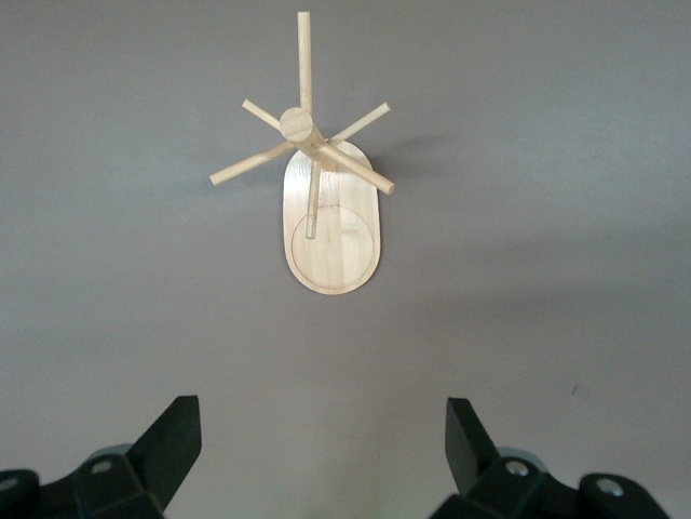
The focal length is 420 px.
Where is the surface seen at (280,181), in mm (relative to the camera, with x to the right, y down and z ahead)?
(-99, -119, 602)

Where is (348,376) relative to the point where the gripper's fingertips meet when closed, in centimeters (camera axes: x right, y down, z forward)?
(0.9, 11.0, 47.5)

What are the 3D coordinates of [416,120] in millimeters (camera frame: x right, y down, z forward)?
(94, -201, 584)

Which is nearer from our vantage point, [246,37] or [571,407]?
[246,37]

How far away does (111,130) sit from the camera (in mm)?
599

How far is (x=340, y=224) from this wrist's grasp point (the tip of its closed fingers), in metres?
0.45

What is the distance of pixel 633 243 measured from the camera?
597 mm

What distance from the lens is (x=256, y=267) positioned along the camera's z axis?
24.43 inches

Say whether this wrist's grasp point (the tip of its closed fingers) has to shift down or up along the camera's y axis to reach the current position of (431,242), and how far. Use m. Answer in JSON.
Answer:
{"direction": "up", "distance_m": 0.093}

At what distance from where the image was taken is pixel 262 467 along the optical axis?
66.5cm

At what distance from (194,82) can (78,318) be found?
398mm

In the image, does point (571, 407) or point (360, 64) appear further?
point (571, 407)

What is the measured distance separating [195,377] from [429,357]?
1.183 ft

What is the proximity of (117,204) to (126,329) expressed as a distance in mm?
189

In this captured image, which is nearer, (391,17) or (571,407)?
(391,17)

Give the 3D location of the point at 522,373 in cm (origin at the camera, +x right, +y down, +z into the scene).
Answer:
(26.1, 16.5, 62.9)

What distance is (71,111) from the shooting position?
597mm

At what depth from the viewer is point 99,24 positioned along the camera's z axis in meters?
0.58

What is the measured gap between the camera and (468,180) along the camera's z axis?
593mm

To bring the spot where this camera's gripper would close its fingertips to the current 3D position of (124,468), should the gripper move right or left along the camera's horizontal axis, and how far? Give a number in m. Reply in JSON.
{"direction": "left", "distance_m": 0.046}

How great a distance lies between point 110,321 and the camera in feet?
2.10

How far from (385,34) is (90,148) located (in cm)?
45.3

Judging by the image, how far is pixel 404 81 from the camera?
57.8cm

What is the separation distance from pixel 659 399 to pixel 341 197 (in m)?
0.57

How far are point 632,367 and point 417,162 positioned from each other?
444 mm
